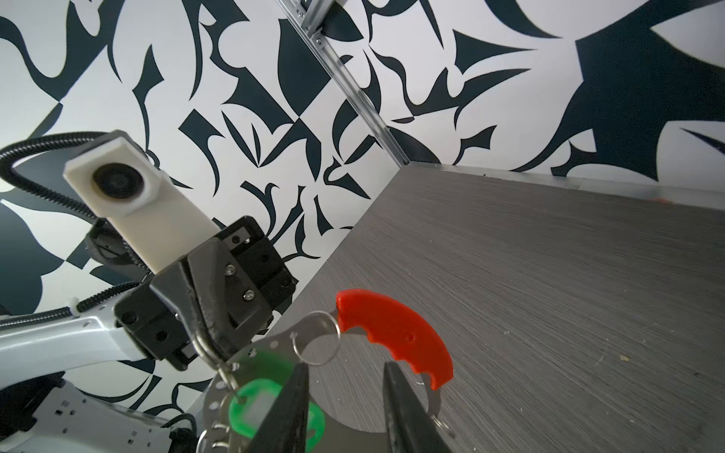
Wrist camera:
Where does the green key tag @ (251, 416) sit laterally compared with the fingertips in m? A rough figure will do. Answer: 0.04m left
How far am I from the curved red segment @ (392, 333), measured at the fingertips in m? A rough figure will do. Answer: 0.03m
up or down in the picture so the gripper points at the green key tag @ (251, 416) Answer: down
